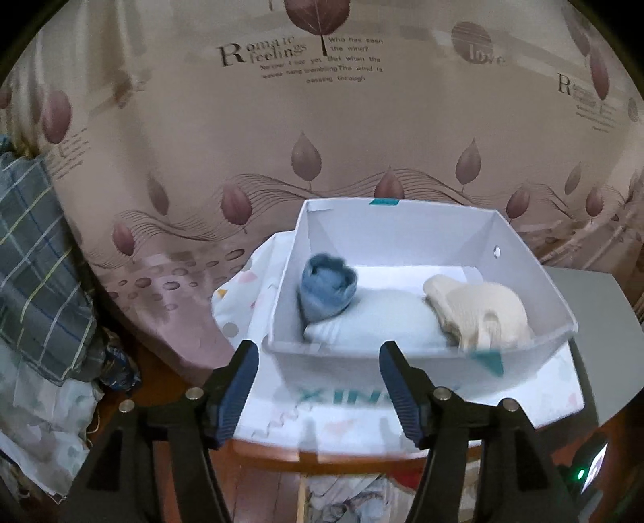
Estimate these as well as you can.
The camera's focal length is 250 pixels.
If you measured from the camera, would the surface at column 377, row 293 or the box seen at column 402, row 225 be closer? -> surface at column 377, row 293
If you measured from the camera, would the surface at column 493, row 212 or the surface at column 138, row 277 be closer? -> surface at column 493, row 212
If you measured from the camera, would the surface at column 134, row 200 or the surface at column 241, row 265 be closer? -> surface at column 134, row 200
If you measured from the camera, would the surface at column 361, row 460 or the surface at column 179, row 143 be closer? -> surface at column 361, row 460
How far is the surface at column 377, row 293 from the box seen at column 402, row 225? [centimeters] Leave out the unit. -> 13.4
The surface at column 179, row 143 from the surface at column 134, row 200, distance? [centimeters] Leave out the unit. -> 16.0
